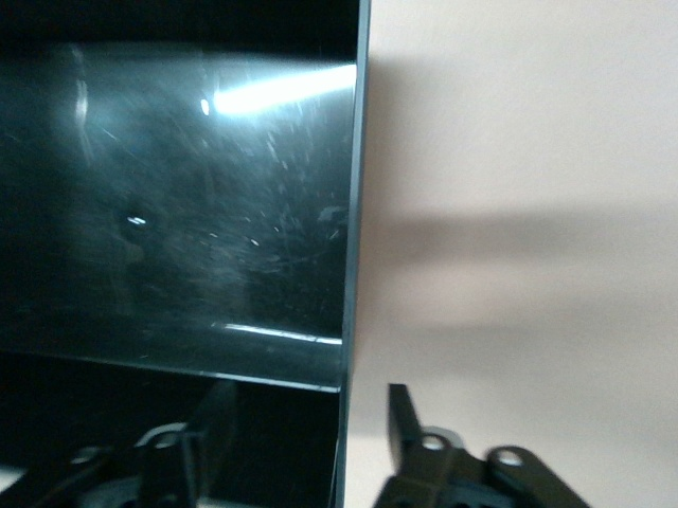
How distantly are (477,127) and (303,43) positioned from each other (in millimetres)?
107

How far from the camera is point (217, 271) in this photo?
267 mm

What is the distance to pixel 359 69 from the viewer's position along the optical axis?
0.123 metres

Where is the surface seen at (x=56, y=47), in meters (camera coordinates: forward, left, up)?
(0.246, 0.173, 0.127)

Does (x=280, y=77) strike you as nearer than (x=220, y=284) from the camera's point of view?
Yes

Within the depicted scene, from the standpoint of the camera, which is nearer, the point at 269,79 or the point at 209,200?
the point at 269,79

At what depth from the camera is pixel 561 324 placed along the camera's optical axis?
9.89 inches

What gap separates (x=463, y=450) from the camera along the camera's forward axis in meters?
0.118

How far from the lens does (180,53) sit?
23.6 cm

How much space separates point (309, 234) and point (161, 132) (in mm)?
110

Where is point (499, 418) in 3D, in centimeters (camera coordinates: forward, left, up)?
(27.2, -10.5, -10.9)

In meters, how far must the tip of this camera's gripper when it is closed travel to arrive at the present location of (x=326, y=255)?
0.109

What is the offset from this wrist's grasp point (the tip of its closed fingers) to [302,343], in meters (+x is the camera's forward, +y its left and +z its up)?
(0.105, 0.015, 0.002)

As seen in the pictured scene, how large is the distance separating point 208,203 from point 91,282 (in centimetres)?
10.6

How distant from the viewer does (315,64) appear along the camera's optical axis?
226 mm

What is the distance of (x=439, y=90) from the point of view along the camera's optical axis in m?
0.232

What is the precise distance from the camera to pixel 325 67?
22.6 centimetres

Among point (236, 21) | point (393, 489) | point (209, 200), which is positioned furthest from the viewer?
point (209, 200)

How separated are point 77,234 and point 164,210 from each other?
2.67 inches

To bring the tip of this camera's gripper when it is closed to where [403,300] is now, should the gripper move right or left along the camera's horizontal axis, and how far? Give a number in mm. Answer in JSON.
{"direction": "right", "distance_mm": 50}

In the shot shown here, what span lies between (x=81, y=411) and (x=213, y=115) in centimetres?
18.9

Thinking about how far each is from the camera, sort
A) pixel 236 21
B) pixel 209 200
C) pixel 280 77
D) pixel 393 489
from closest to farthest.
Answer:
1. pixel 393 489
2. pixel 236 21
3. pixel 280 77
4. pixel 209 200

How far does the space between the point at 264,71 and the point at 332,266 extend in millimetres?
120

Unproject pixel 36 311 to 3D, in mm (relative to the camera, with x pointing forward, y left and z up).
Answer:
(293, 220, -41)

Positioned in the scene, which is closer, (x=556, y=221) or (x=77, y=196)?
(x=556, y=221)

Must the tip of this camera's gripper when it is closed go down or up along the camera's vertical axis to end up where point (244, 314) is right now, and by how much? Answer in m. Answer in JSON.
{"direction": "up", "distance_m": 0.021}

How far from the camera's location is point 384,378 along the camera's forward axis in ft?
0.914
